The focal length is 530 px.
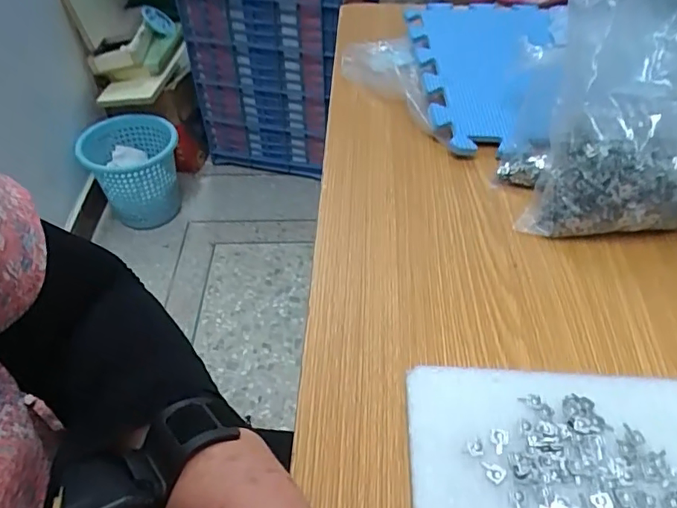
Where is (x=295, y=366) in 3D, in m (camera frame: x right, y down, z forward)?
(-0.102, 0.266, 1.257)

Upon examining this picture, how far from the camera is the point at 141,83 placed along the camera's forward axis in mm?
1626

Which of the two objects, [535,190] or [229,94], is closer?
[535,190]

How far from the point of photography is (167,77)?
1.71 m

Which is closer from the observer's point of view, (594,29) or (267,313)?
(594,29)

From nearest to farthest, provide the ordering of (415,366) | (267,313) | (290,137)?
(415,366) < (267,313) < (290,137)

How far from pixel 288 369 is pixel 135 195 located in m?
0.77

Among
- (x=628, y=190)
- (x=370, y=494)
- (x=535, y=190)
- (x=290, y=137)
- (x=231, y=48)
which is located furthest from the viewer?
(x=290, y=137)

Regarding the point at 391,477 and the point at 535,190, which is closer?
the point at 391,477

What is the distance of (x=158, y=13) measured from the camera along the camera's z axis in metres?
1.72

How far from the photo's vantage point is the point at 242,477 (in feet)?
0.78

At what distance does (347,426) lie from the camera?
327mm

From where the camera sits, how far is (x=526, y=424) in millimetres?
318

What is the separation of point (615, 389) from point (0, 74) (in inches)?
65.99

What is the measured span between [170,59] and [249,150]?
1.269 feet

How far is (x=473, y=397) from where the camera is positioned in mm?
330

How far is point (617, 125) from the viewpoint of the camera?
1.315ft

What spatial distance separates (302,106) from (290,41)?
220 millimetres

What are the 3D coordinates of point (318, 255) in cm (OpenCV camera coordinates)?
(-1.6, 0.1, 43.2)

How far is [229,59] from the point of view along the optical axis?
1.65m

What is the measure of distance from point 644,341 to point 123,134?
162.9 centimetres

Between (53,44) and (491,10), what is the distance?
1.20 meters

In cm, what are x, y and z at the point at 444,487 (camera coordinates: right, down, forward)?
(5.9, 13.0, 29.7)
